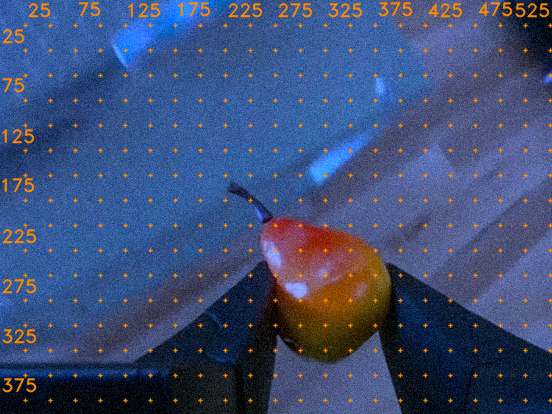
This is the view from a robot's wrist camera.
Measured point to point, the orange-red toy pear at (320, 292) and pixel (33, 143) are eleven centimetres apart.
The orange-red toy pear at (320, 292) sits eight centimetres from the camera.
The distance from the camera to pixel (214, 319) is seven centimetres.
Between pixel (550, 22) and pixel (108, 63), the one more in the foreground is pixel (108, 63).
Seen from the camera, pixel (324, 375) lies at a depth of twenty-nine centimetres.
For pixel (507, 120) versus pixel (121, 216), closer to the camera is pixel (121, 216).
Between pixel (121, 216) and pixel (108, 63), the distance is six centimetres.
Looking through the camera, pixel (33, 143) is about thirteen centimetres away.
